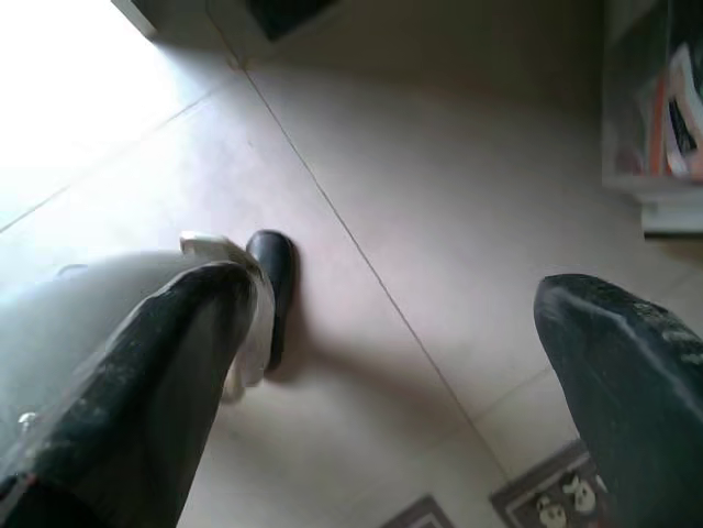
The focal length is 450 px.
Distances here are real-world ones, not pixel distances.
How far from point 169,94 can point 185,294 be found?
61.2cm

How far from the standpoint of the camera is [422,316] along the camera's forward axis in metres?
0.63

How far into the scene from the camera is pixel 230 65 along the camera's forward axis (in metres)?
0.60

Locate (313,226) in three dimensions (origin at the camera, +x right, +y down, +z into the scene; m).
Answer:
(-0.052, -0.048, 0.619)

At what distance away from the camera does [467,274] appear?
62.7cm

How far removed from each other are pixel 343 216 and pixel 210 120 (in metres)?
0.22

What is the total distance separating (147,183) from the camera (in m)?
0.61

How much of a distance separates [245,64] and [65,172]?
287 mm

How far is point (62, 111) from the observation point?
59.6cm

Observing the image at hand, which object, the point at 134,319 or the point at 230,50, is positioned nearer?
the point at 134,319

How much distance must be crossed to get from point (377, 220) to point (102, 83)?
41.6 centimetres

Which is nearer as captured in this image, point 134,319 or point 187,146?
point 134,319

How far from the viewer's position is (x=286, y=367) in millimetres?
622

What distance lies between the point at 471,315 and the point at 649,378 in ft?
1.91

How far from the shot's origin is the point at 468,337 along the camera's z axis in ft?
2.06

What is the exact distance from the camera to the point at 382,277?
623mm

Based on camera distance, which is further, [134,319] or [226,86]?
[226,86]

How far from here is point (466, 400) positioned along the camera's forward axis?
635 mm

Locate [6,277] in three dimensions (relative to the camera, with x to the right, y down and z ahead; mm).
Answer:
(-476, 24, 610)

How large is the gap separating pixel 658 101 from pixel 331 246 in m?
0.41

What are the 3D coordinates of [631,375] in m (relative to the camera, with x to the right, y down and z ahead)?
(0.043, 0.017, 0.067)
